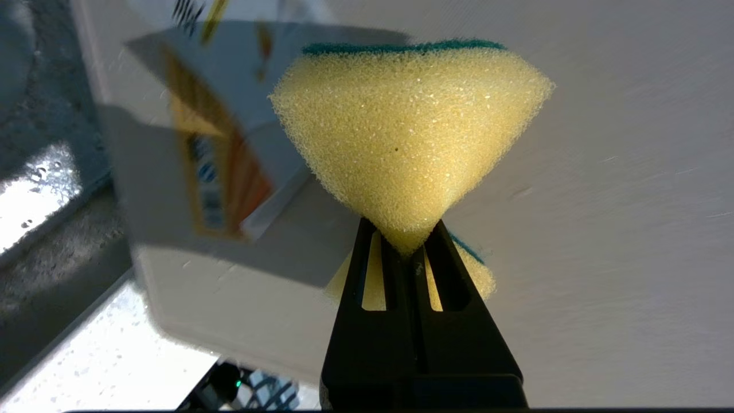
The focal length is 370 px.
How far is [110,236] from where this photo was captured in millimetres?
276

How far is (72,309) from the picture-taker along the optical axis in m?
0.247

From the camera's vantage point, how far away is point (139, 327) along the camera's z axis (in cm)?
25.6

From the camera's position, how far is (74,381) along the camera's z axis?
0.765 ft

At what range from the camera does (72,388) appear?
0.233 metres

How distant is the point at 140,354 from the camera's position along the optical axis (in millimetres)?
259

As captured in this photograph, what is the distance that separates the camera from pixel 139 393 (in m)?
0.261

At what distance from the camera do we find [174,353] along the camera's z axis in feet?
0.908
